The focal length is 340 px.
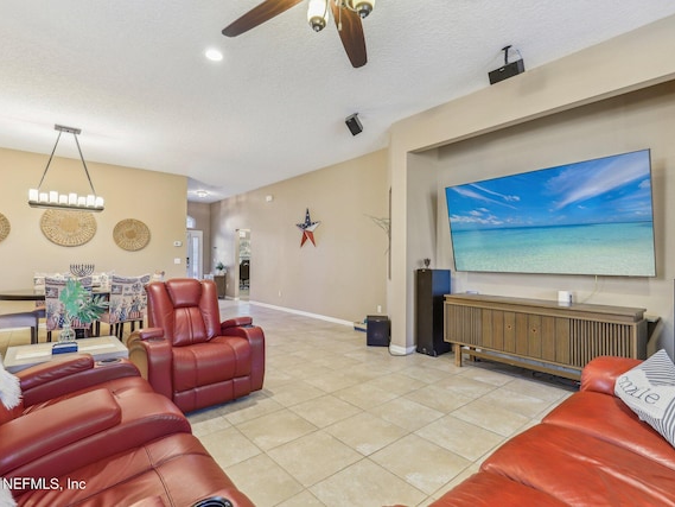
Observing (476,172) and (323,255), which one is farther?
(323,255)

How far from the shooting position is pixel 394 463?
2.09 m

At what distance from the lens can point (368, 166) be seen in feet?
19.2

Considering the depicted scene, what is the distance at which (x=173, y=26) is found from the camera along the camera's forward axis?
263 centimetres

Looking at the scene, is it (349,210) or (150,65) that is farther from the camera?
(349,210)

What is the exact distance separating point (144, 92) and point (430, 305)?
13.3 feet

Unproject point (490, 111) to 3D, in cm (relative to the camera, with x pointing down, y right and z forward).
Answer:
(-147, 157, 356)

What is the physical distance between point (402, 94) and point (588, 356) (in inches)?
122

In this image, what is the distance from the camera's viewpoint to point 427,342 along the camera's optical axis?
4.33 m

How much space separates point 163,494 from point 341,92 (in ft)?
11.9

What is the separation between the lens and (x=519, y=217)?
12.2ft

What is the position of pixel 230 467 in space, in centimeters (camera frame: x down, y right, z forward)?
(127, -64, 204)

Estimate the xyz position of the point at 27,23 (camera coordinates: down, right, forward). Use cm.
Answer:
(-175, -235, 259)

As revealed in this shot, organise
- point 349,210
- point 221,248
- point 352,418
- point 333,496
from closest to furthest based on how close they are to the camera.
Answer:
point 333,496, point 352,418, point 349,210, point 221,248

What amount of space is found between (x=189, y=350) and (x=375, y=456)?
64.1 inches

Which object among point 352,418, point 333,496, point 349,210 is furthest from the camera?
point 349,210

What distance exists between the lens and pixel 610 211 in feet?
10.2

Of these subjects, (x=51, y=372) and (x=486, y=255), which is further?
(x=486, y=255)

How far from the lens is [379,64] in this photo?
3.14 meters

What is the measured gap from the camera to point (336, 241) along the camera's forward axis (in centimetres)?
644

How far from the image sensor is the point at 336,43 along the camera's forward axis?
2.82m

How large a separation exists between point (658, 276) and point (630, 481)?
8.63 ft

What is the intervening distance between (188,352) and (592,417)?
8.61 feet
